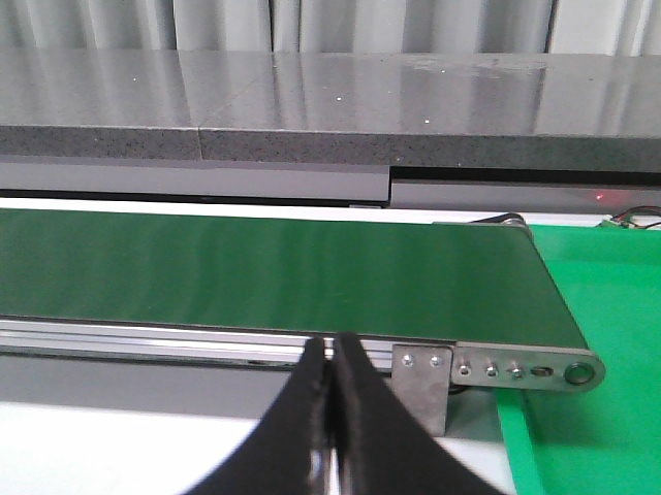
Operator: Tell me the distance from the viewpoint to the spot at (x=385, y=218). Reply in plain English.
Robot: Seen from the camera, the spot at (x=385, y=218) lies at a depth of 587 mm.
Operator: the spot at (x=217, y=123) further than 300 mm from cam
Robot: yes
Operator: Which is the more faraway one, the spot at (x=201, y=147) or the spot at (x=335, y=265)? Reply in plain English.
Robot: Of the spot at (x=201, y=147) and the spot at (x=335, y=265), the one sitting further away is the spot at (x=201, y=147).
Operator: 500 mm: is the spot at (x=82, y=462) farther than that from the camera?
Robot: no
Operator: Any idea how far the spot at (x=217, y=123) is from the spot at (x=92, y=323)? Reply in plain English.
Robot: The actual distance between the spot at (x=217, y=123) and the spot at (x=92, y=323) is close to 345 mm.
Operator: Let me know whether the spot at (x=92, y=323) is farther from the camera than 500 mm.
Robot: no
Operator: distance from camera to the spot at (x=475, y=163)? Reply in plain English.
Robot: The scene depth at the spot at (x=475, y=163) is 563 mm.
